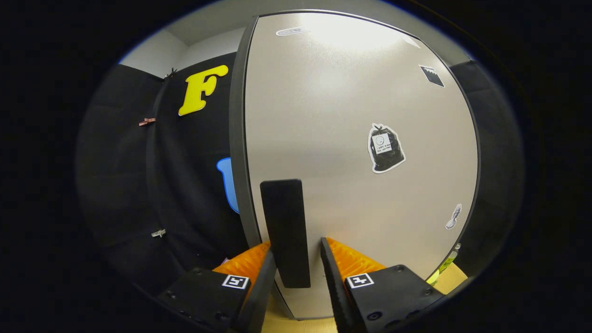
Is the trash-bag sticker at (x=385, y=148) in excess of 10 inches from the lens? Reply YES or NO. NO
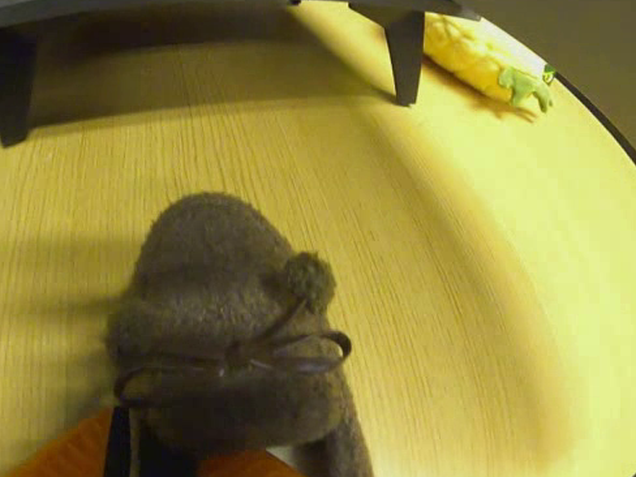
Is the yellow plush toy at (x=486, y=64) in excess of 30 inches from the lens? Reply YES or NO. NO
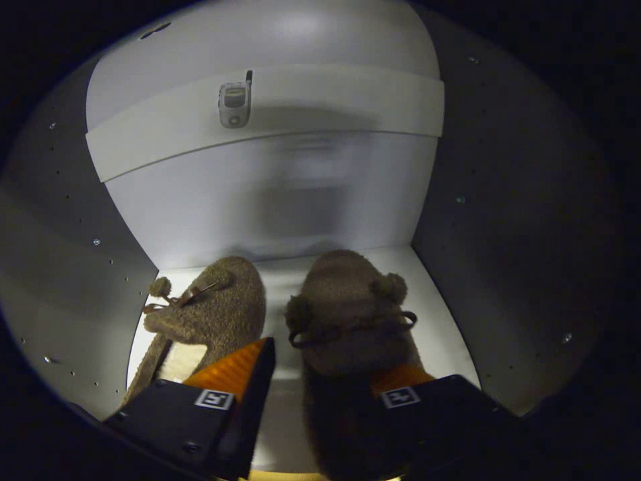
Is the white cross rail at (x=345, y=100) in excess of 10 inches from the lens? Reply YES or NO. NO
